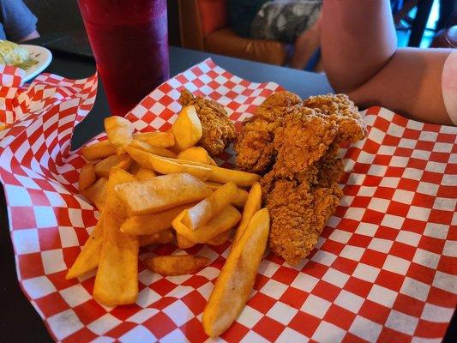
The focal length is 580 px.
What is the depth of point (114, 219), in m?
0.366
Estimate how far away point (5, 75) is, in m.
0.509
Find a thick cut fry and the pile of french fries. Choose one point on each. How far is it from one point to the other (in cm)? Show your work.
Thick cut fry: pixel (116, 251), depth ≈ 35.8 cm
Pile of french fries: pixel (168, 213), depth ≈ 37.2 cm
Gap across the image ≈ 3.8 cm
Depth gap = 37.2 − 35.8 = 1.4 cm
Straight-line distance = √(gap across the image² + depth gap²) = √(3.8² + 1.4²) = 4.0 cm
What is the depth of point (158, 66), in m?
0.509
